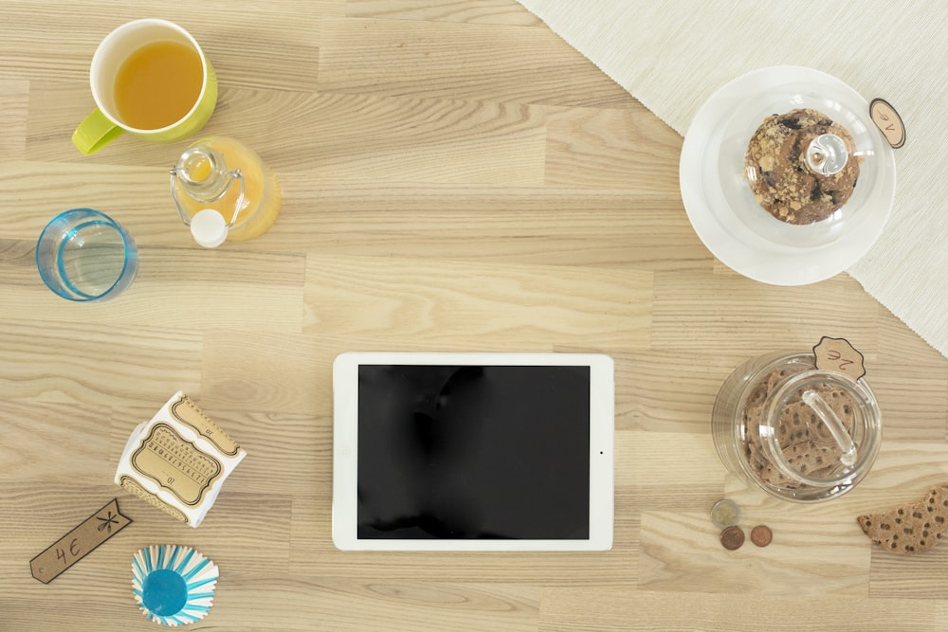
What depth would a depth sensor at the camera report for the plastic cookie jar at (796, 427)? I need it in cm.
81 cm

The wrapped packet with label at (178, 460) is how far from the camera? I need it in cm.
83 cm

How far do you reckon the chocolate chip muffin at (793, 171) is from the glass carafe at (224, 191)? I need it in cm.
45 cm

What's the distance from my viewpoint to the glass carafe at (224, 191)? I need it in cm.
82 cm

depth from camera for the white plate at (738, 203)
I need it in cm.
83 cm

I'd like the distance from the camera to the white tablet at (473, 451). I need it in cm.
86 cm

